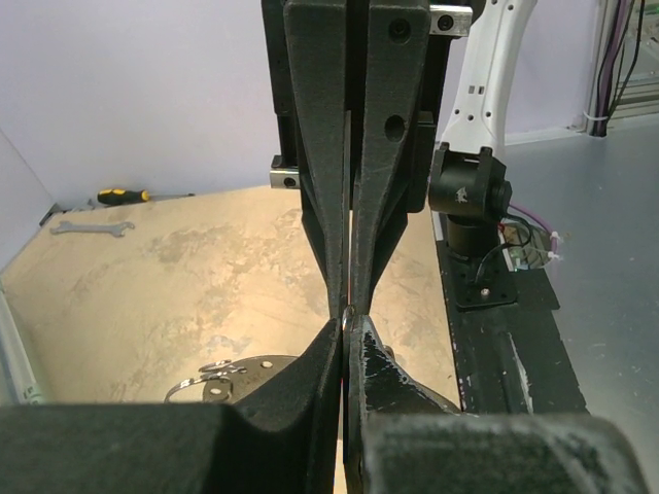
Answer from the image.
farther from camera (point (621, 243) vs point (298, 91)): Point (621, 243)
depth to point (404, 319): 20.2 inches
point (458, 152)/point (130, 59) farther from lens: Point (130, 59)
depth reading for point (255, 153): 32.7 inches
